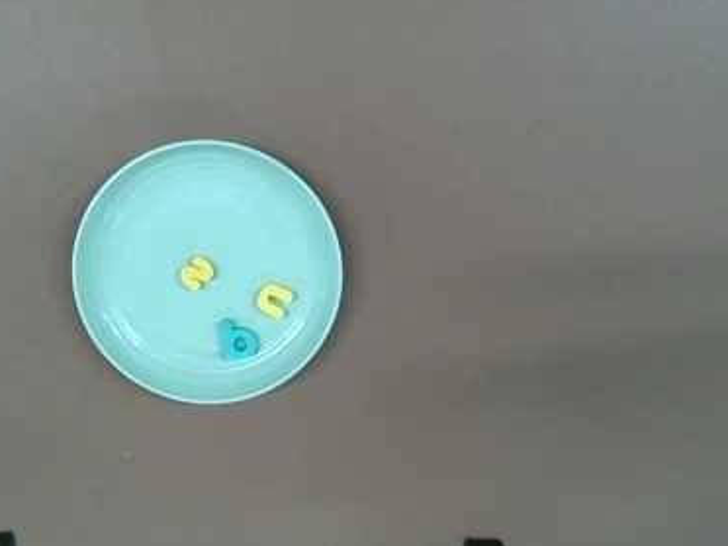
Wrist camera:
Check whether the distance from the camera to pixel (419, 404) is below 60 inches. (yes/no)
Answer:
yes
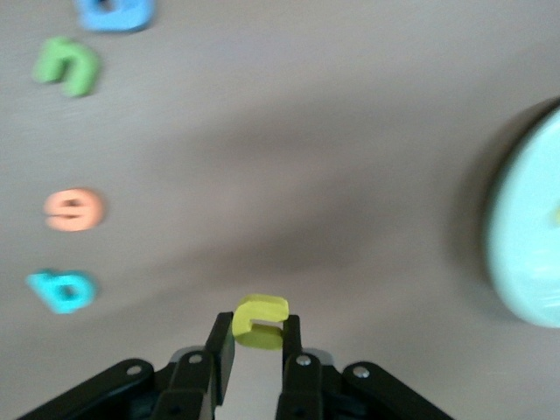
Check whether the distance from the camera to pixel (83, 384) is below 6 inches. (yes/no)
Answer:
yes
